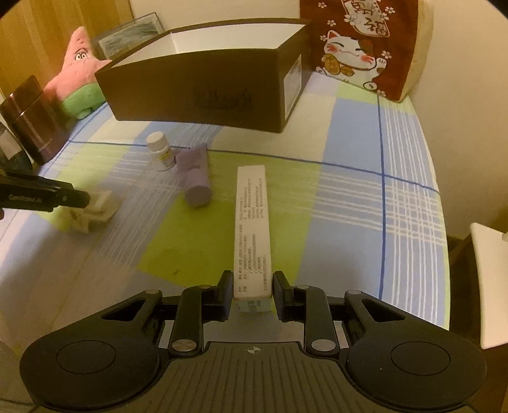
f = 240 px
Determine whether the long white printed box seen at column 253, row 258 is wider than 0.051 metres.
No.
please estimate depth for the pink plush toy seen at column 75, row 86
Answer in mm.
360 millimetres.
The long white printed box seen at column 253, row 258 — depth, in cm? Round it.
14 centimetres.
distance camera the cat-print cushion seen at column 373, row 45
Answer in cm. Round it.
28 centimetres.
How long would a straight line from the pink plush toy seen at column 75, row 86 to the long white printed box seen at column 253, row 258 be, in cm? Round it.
56 centimetres.
